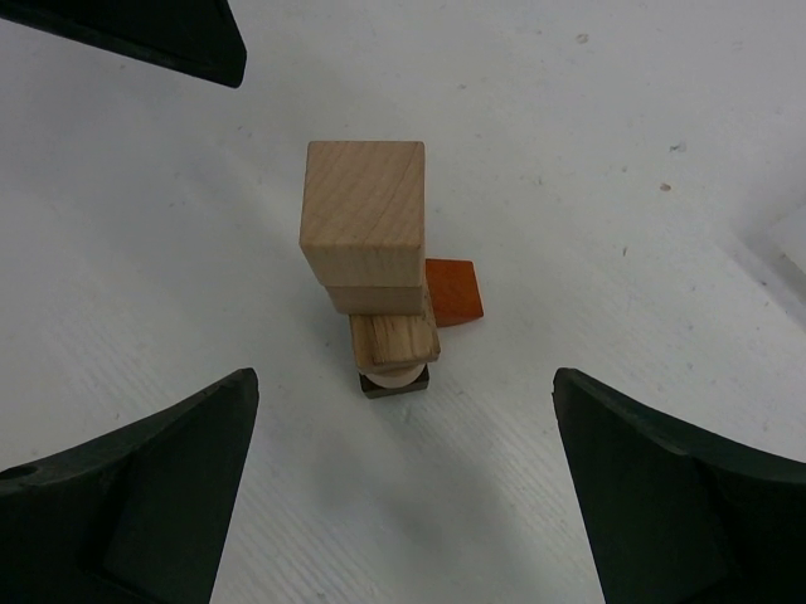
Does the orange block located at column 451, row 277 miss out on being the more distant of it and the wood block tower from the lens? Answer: no
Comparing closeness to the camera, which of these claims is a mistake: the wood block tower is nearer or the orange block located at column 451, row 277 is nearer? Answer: the orange block is nearer
